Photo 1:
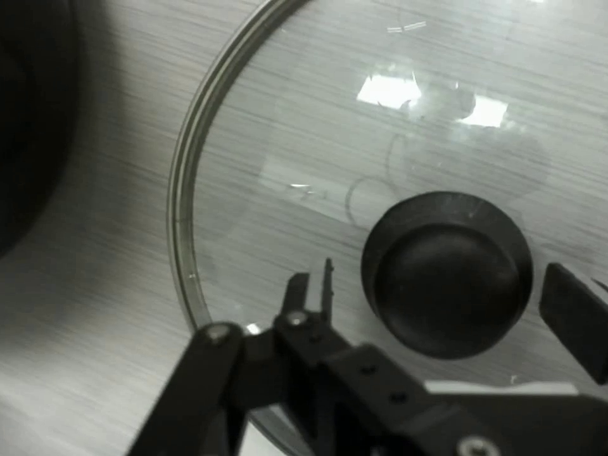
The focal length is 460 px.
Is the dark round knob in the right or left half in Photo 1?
right
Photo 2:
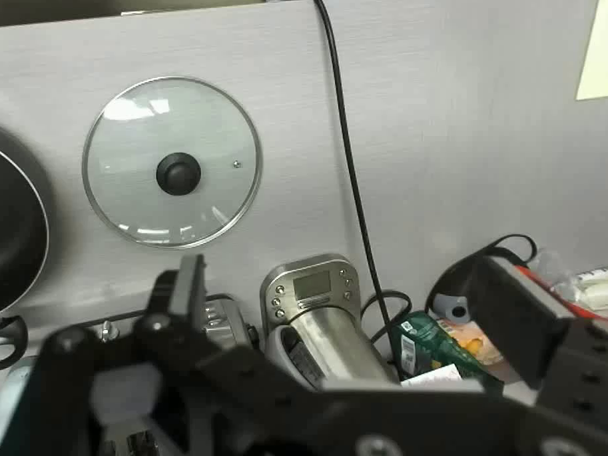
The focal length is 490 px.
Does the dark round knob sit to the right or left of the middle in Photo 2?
left
